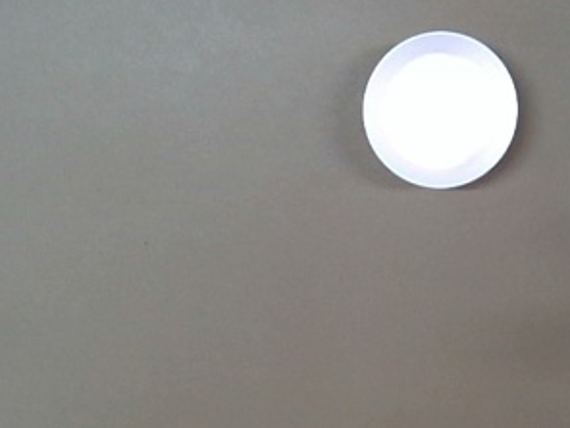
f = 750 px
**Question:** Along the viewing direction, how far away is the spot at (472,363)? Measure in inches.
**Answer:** Roughly 25.1 in from the viewpoint.

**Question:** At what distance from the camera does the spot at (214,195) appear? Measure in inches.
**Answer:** Maybe 26.1 in.

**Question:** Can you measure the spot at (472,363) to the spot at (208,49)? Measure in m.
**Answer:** Looks like 0.350 m.

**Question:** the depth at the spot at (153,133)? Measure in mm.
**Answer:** About 667 mm.

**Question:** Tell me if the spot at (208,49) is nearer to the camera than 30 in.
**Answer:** yes

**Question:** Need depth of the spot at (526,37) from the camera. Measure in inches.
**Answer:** Depth: 23.4 in.

